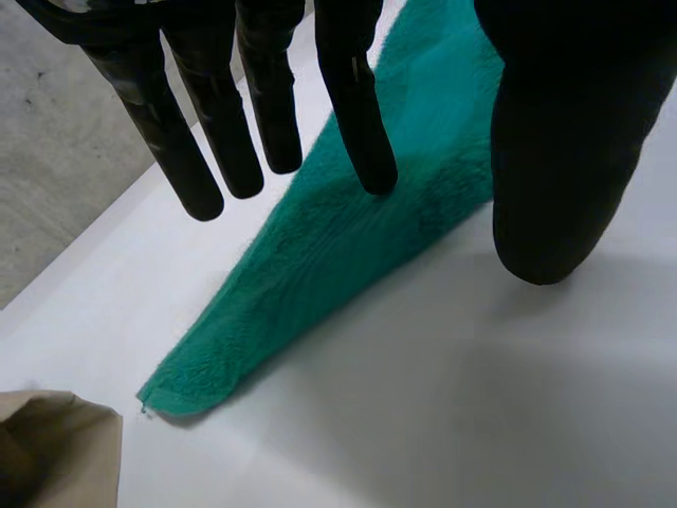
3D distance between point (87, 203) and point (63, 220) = 3.7cm
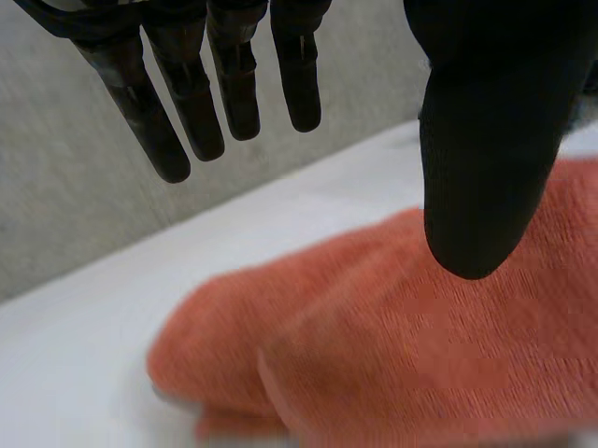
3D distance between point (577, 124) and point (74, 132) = 71.6cm
